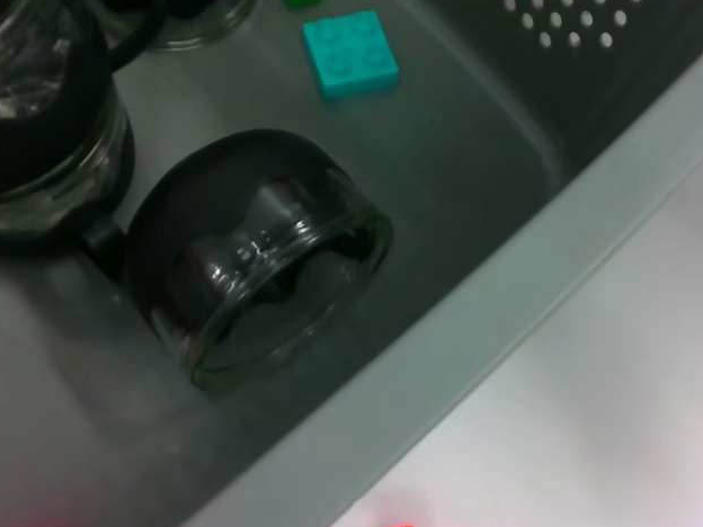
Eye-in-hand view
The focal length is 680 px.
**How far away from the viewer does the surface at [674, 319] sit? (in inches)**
10.0 in, roughly.

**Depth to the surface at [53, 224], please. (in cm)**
21.0 cm.

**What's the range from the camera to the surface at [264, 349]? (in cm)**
I'd say 23.2 cm.

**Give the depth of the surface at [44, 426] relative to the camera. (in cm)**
Approximately 22.1 cm.

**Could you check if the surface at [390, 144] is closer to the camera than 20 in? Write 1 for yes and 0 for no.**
1

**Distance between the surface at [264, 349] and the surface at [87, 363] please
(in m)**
roughly 0.059 m

